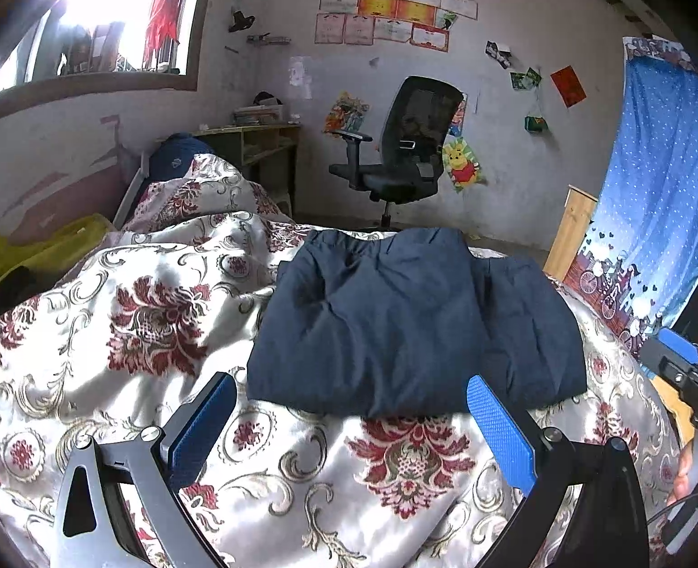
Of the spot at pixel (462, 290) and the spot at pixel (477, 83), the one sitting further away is the spot at pixel (477, 83).
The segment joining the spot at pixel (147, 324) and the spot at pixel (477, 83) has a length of 227.1 cm.
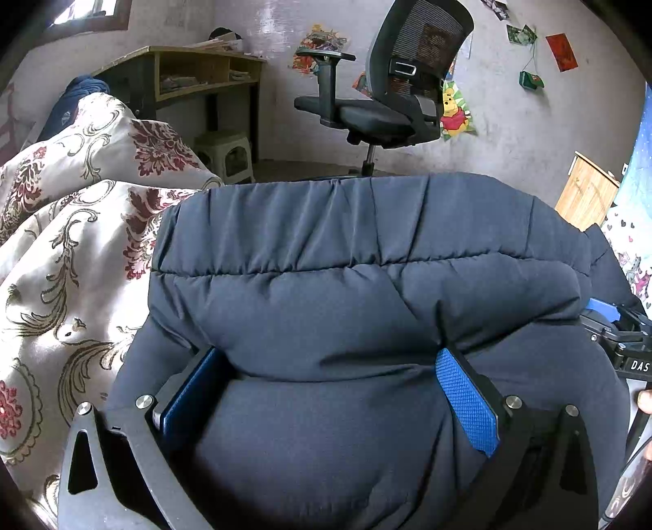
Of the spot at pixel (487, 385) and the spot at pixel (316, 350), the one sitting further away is the spot at pixel (316, 350).
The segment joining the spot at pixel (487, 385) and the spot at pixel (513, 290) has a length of 5.7 cm.
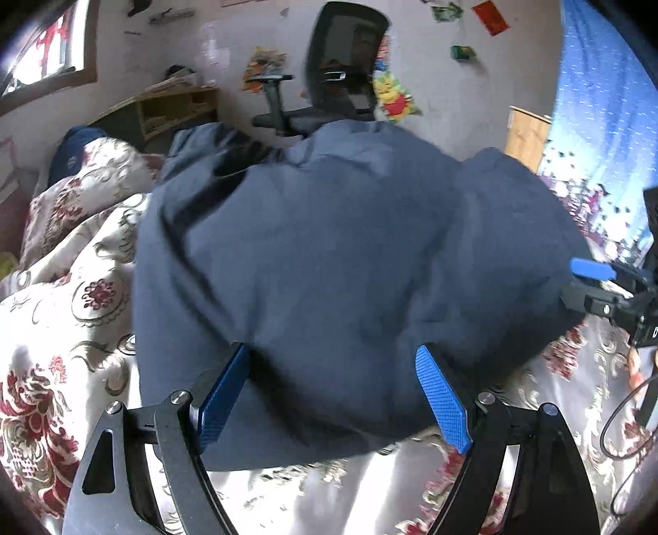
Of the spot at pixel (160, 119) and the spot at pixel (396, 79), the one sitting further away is the spot at pixel (396, 79).
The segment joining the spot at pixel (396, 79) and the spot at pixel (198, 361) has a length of 197.5 cm.
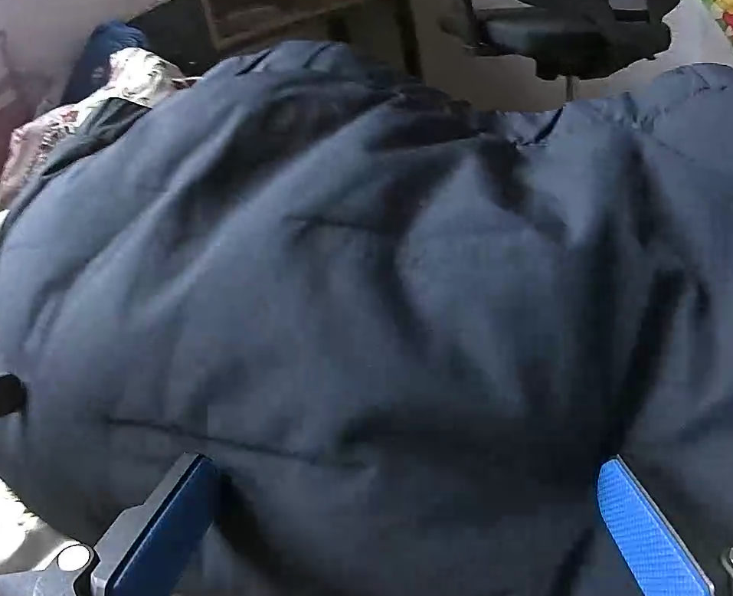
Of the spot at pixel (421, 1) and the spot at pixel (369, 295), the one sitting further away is the spot at pixel (421, 1).
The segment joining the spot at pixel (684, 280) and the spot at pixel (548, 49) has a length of 85.6 cm.
